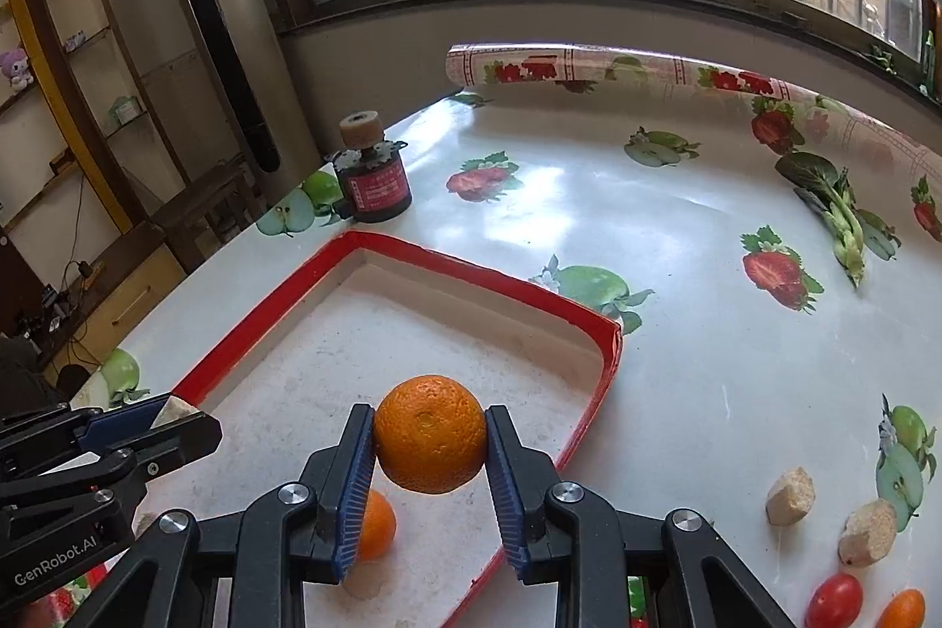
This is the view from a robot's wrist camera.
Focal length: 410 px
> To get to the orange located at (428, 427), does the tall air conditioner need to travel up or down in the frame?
down
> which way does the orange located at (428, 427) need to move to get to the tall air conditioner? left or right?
left
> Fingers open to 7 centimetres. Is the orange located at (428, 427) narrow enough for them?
yes
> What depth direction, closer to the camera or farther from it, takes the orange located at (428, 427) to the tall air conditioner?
farther
